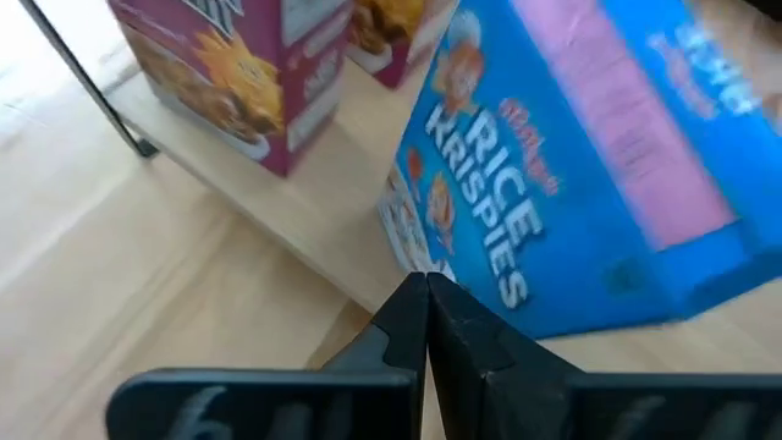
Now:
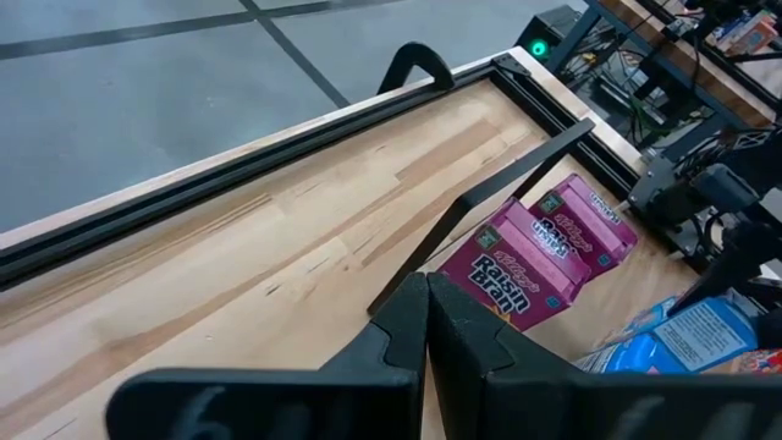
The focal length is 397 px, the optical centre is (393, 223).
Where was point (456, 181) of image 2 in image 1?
out of view
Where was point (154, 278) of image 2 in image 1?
out of view
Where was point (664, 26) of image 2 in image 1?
out of view
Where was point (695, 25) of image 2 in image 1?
out of view
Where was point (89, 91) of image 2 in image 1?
out of view
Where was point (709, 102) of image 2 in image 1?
out of view
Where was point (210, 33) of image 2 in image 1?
out of view
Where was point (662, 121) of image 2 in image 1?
out of view
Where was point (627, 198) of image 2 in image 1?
out of view
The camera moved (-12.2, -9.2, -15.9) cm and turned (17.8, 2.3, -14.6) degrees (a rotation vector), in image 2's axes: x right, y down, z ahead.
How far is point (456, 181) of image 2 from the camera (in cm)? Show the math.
Same point in image 1: out of view, so can't triangulate
Estimated depth ≈ 52.5 cm
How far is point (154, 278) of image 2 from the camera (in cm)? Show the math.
Same point in image 1: out of view, so can't triangulate
Estimated depth ≈ 32.4 cm
